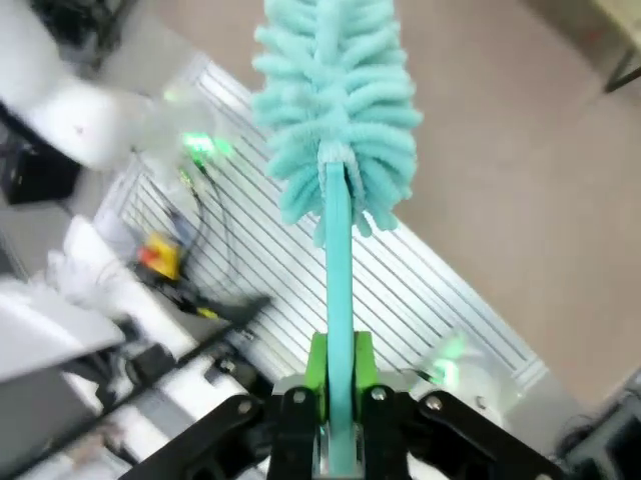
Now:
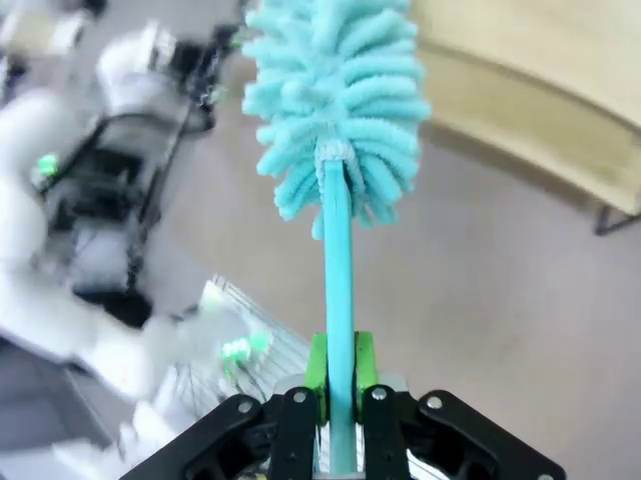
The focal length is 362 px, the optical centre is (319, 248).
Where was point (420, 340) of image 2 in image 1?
[425, 138]
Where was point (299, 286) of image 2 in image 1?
hidden
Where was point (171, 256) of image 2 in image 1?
[126, 89]
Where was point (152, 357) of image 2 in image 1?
[120, 118]
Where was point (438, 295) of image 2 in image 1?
[451, 97]
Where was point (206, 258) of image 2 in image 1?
[196, 38]
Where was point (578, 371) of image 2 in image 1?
[574, 212]
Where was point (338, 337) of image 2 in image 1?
moved
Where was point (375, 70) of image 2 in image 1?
moved
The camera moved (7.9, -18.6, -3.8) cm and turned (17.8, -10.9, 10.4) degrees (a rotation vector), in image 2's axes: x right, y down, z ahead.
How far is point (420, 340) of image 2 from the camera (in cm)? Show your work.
In image 1: (425, 138)
Lens distortion: too large to triangulate
Estimated depth ~ 54.1 cm
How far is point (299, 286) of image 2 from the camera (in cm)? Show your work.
In image 1: hidden, so can't triangulate
Estimated depth ~ 64.4 cm
